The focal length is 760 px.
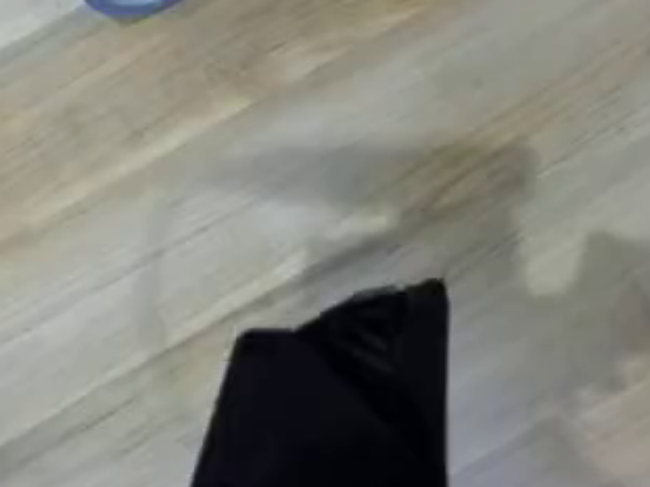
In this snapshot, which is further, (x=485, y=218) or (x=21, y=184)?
(x=21, y=184)

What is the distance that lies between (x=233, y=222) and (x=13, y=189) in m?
0.12

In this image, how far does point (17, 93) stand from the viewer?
0.44 metres

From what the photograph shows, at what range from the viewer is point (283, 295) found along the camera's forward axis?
420 millimetres

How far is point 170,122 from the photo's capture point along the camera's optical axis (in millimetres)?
427

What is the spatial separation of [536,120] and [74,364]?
0.28 metres

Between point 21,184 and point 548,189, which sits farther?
point 21,184

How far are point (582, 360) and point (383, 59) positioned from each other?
0.647ft

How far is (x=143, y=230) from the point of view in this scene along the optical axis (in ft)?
1.41

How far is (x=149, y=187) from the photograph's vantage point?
16.86 inches

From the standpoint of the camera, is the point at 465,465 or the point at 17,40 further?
the point at 17,40

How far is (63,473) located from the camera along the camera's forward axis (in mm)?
431

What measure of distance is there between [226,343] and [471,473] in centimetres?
15.0

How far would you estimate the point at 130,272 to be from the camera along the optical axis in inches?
16.88

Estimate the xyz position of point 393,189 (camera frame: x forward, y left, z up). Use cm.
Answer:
(41.4, -3.8, 3.0)

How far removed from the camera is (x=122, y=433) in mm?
428

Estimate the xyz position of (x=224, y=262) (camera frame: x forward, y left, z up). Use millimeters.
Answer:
(423, 52, -10)

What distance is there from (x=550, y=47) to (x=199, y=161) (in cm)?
20.1

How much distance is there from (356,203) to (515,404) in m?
0.14

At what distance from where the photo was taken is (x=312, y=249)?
418mm

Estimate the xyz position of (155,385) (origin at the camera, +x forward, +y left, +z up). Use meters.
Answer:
(0.427, 0.088, -0.076)
